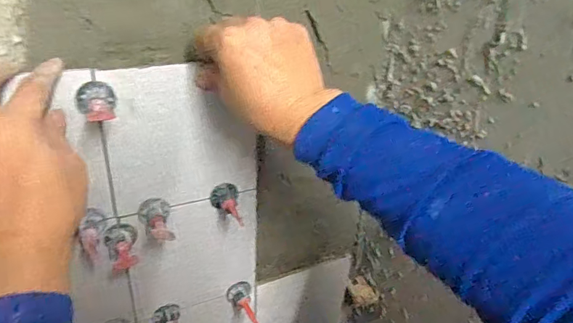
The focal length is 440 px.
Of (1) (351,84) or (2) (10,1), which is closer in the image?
(2) (10,1)

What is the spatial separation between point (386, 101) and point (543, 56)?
0.215 metres

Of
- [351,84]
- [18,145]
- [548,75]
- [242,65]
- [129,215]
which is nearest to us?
[18,145]

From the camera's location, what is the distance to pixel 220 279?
538mm

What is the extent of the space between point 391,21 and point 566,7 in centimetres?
20.5

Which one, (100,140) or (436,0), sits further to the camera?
(436,0)

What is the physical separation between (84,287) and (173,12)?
0.943 ft

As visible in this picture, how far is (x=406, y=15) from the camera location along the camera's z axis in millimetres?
493

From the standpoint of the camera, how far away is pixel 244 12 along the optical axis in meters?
0.411

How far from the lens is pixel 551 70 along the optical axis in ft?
1.155

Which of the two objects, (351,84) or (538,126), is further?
(351,84)

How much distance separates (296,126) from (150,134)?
6.60 inches

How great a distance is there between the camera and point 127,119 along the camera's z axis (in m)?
0.401

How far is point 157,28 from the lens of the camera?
389 mm

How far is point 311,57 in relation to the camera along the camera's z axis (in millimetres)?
354

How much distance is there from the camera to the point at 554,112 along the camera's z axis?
1.167 feet

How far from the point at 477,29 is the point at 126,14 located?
0.319 meters

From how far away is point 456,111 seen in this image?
17.60 inches

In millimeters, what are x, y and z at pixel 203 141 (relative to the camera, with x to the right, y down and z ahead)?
(-84, -20, 440)

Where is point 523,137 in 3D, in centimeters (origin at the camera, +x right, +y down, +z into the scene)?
(20.9, -2.1, 38.4)

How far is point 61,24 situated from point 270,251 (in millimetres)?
372

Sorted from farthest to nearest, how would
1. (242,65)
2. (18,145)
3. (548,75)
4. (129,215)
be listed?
(129,215) → (548,75) → (242,65) → (18,145)

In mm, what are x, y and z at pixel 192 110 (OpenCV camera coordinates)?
(-91, -50, 421)
